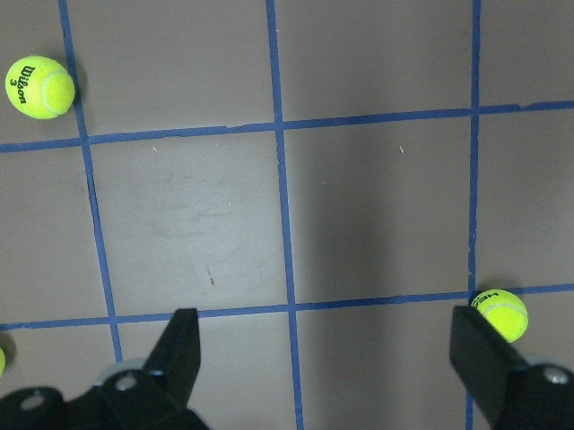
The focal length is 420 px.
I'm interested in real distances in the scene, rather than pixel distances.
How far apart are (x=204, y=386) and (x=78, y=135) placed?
1.207 ft

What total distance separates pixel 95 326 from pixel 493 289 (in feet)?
1.71

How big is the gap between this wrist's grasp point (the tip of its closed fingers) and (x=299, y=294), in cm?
39.9

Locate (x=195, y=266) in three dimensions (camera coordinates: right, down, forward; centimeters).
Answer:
(-12.9, 6.9, 54.4)

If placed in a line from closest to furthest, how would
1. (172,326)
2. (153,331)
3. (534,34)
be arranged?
(172,326), (534,34), (153,331)

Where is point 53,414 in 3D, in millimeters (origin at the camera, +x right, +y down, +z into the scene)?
(-53, 44, 91)

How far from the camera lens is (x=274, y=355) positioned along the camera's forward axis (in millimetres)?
569

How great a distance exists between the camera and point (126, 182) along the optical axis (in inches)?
20.54

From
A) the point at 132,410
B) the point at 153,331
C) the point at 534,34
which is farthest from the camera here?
the point at 153,331

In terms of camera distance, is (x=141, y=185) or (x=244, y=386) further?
(x=244, y=386)

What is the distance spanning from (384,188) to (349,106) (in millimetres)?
111

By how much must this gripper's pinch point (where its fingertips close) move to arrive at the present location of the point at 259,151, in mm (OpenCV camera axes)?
(-54, -115, 358)

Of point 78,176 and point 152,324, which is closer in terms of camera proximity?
point 78,176

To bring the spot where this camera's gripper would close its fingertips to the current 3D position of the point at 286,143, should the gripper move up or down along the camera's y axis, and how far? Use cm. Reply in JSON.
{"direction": "up", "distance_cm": 12.5}

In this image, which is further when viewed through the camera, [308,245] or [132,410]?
[308,245]

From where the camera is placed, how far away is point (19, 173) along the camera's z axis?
51.8 centimetres

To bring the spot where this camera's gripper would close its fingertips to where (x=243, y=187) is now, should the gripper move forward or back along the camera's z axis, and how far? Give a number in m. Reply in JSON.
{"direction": "forward", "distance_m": 0.366}

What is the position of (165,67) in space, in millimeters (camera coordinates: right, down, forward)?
(-153, -173, 497)

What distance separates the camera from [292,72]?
49.9 cm

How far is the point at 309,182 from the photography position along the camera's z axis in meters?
0.53

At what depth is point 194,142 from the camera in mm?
514

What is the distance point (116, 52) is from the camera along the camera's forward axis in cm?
49.3

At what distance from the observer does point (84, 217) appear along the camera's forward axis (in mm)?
529

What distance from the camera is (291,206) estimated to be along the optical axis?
530 mm

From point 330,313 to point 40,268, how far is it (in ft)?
1.25

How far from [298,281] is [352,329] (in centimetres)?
9.9

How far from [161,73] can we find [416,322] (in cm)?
45.2
